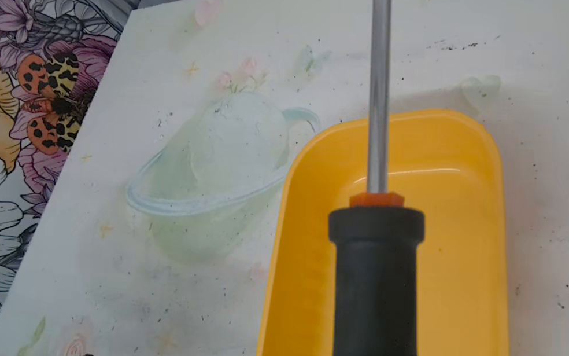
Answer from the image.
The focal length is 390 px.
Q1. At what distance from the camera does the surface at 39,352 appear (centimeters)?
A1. 52.5

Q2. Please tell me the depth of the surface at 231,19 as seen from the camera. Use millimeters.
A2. 554

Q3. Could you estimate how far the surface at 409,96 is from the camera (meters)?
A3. 0.344

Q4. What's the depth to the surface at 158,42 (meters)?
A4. 0.640

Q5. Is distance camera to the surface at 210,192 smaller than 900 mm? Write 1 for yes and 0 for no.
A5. 1

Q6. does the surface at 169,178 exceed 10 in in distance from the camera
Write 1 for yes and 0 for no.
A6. 1

